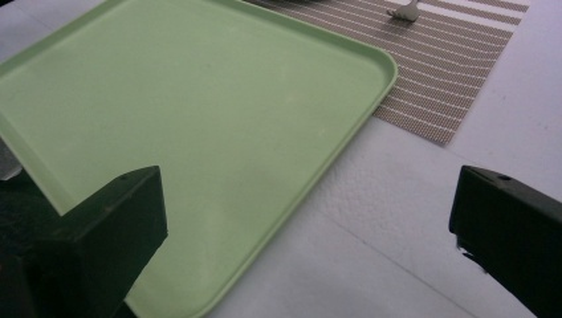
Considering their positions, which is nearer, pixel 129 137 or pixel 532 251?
pixel 532 251

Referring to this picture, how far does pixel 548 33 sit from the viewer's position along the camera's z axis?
254 mm

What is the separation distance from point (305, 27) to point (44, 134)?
27.0 centimetres

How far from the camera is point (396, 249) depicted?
17.5 cm

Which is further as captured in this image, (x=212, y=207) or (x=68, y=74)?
(x=68, y=74)

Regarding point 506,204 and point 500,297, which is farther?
point 500,297

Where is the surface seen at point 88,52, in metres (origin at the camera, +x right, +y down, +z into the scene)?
(-0.223, -0.125, 0.333)

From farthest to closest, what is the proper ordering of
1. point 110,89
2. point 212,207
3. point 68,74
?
point 68,74 > point 110,89 > point 212,207

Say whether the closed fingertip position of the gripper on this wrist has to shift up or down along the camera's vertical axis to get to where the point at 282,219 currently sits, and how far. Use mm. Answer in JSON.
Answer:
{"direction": "down", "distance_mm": 30}

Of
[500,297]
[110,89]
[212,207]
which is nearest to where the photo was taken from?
[500,297]

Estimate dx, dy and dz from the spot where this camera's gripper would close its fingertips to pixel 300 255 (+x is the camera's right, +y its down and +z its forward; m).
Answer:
(0.004, 0.052, 0.069)

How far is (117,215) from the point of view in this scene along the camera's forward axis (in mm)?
66

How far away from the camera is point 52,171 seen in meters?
0.24

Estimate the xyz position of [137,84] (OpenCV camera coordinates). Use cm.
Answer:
(-14.4, -7.6, 28.9)

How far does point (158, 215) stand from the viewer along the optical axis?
8.5 cm

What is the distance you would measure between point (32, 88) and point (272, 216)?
309 millimetres

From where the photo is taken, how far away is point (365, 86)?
0.24 metres

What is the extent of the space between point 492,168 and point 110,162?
0.951ft

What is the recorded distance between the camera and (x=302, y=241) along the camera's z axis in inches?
7.29

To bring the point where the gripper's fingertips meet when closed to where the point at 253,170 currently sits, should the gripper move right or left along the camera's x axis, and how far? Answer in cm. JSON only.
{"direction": "left", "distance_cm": 2.8}

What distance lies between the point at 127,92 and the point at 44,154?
91 millimetres

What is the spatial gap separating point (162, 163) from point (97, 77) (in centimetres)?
15.3

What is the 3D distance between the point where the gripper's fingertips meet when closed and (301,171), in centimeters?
9.8

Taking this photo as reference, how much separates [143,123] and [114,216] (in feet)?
0.70

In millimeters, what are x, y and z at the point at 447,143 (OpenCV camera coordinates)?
(122, -12, 209)

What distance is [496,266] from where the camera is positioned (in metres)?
0.08

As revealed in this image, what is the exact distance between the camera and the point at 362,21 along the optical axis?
297mm
